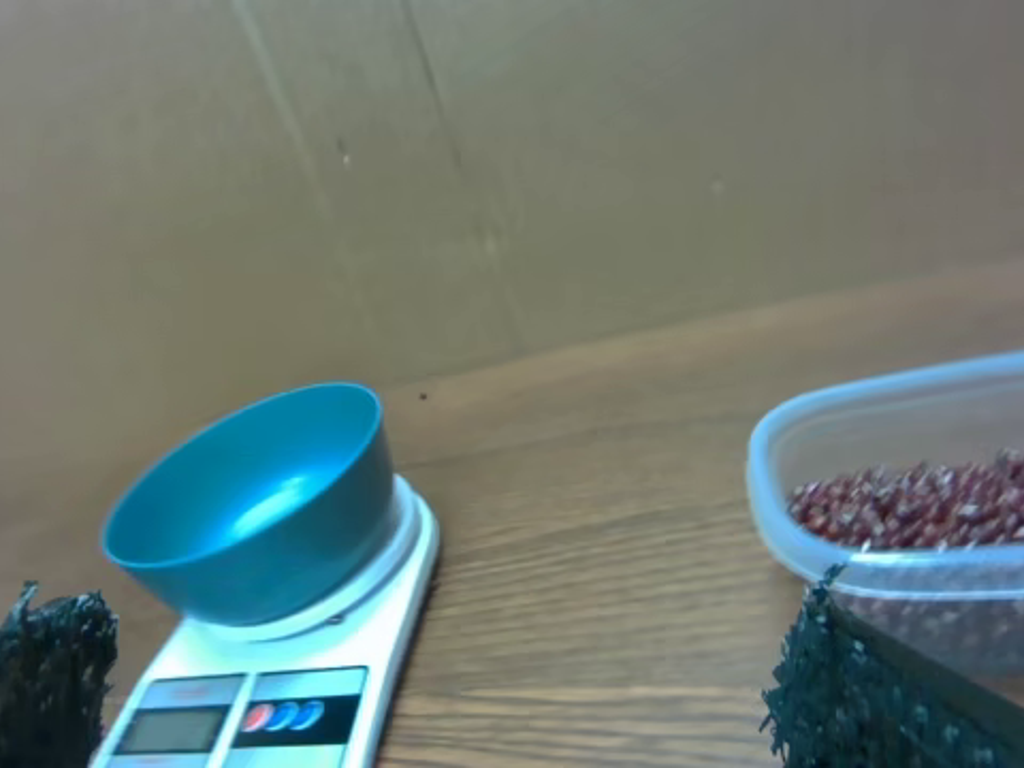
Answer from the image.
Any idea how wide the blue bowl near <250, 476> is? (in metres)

0.136 metres

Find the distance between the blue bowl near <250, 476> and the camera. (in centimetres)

46.2 centimetres

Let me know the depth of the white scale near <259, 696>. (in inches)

13.5 inches

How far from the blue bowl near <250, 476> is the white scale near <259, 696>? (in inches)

6.2 inches

